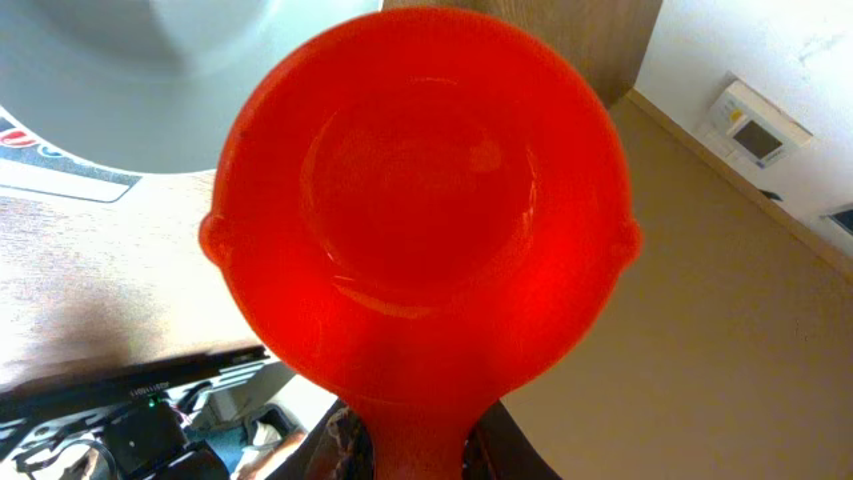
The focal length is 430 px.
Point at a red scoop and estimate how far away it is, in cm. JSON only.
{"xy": [421, 234], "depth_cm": 9.0}
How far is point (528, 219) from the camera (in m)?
0.09
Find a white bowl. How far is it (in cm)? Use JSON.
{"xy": [131, 74], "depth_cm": 16.2}
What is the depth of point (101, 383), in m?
0.41
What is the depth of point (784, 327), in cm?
70.7
